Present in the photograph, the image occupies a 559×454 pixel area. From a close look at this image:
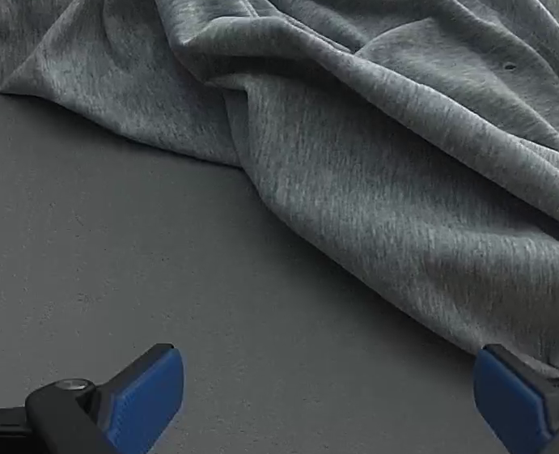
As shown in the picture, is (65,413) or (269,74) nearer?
(65,413)

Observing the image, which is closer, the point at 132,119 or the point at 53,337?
the point at 53,337

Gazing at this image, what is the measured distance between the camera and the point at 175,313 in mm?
219

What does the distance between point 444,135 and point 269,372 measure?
0.345ft

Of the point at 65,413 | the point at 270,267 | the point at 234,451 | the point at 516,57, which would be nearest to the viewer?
the point at 65,413

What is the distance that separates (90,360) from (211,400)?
0.05 meters

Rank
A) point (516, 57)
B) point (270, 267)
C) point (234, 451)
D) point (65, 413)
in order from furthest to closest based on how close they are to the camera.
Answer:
point (516, 57) → point (270, 267) → point (234, 451) → point (65, 413)

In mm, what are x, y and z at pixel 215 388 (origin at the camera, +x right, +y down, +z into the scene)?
(-23, 57, 206)

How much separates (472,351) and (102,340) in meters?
0.14

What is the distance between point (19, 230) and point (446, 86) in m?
0.20

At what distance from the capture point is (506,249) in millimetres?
199

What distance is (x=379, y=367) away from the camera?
8.30 inches

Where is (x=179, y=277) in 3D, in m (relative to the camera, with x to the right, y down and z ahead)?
(-0.038, 0.019, 0.225)

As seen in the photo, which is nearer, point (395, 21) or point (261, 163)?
point (261, 163)

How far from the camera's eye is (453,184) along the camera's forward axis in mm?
223

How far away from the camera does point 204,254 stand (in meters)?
0.23

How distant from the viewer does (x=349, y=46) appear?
27.3 cm

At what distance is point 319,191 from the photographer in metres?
0.22

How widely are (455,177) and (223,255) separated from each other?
93mm

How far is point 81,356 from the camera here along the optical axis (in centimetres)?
21.2

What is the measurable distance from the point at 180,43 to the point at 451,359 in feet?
0.53

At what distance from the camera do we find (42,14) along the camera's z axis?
26.1 centimetres

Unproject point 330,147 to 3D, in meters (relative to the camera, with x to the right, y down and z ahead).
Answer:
(0.019, -0.030, 0.230)
